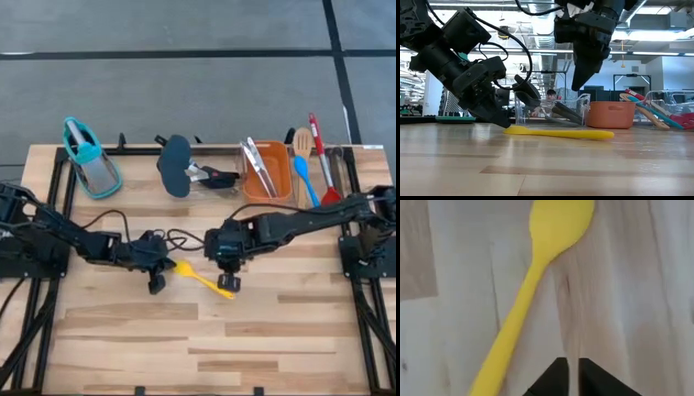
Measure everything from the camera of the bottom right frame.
[request] Which direction along each gripper axis, and how far, to get the fingertips on the yellow spoon at (530, 289)? (in cm)
[reply] 2.3 cm left; 1.1 cm up; 8.9 cm forward
